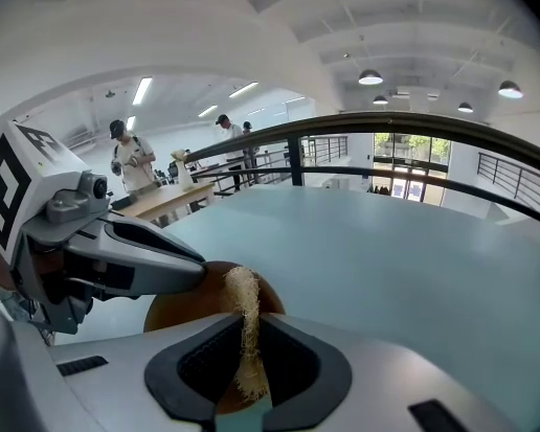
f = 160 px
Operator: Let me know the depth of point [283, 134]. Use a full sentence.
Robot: Point [283, 134] is at a depth of 0.74 m.
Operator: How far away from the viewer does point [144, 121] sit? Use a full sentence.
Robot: From where the picture was taken, point [144, 121] is about 3.43 m away.
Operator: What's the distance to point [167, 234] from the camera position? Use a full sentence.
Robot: The distance between the camera and point [167, 234] comes out to 0.13 m.
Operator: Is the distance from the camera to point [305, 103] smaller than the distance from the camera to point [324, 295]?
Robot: No.
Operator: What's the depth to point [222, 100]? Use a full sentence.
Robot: The camera depth at point [222, 100] is 4.45 m.
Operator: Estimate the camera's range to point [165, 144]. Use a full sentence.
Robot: Relative to the camera, point [165, 144] sits at a depth of 4.04 m.
